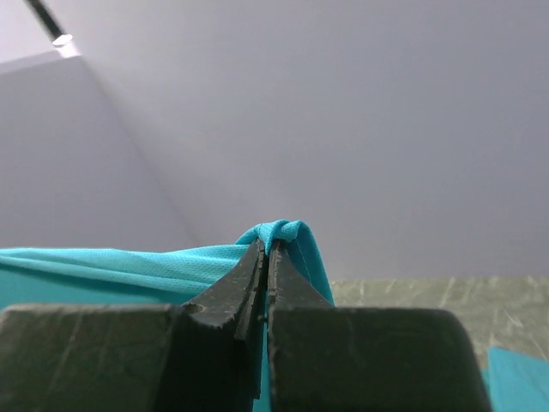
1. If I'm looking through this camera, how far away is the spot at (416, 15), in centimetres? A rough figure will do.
Around 58 cm.
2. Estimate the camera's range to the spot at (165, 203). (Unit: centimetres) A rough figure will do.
Around 114 cm.
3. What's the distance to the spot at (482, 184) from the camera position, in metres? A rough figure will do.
Around 0.70 m.
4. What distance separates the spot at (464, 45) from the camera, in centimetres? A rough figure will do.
Around 58 cm.
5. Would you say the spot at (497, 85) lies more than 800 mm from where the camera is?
No.
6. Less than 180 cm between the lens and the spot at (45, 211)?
Yes.
